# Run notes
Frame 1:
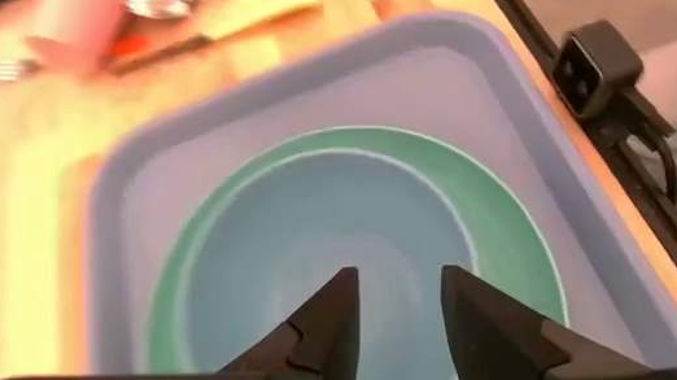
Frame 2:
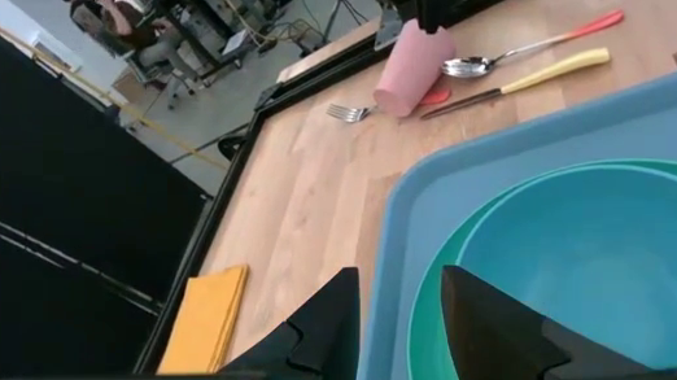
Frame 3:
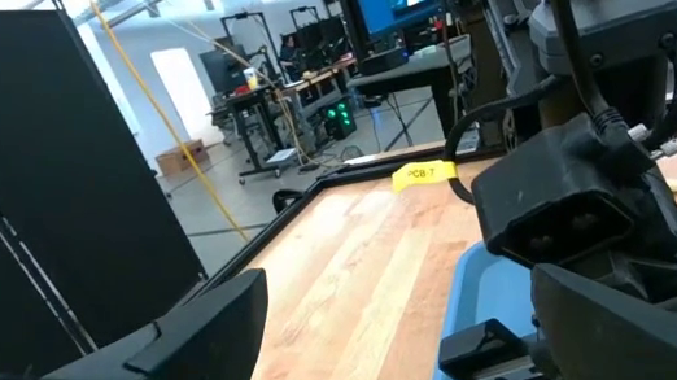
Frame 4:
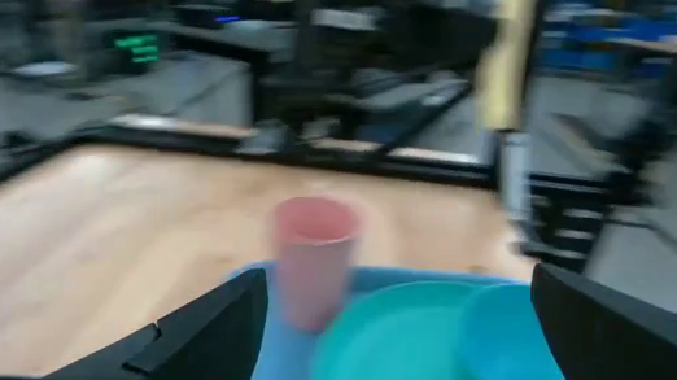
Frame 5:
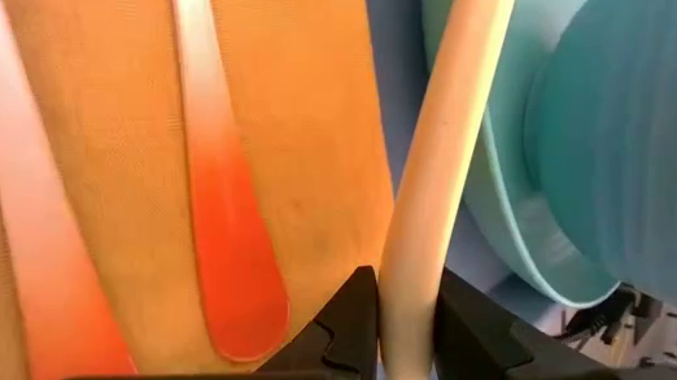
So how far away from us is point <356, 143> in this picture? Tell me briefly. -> Around 4.8 inches.
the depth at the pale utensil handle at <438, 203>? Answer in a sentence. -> It's 3.3 inches away.
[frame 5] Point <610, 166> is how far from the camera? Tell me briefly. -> Roughly 5.4 inches.
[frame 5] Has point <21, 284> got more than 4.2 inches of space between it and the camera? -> No
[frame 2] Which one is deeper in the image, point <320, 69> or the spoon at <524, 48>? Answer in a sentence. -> Point <320, 69> lies farther out.
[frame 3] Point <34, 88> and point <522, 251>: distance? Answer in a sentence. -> It's about 94.3 inches.
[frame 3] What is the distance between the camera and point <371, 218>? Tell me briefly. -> Roughly 26.3 inches.
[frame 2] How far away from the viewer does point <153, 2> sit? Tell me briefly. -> Roughly 171.4 inches.
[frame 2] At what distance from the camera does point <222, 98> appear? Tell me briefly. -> 167.5 inches.
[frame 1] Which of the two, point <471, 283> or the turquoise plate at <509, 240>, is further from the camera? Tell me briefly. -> the turquoise plate at <509, 240>
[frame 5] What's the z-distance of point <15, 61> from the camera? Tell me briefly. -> Looks like 2.8 inches.
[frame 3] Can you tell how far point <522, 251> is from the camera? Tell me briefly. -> Around 6.5 inches.
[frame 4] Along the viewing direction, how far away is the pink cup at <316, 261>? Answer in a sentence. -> The depth is 13.2 inches.
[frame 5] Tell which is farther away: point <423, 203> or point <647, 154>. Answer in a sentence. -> Point <647, 154> is the farther one.
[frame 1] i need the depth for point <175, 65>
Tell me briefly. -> 16.2 inches, roughly.
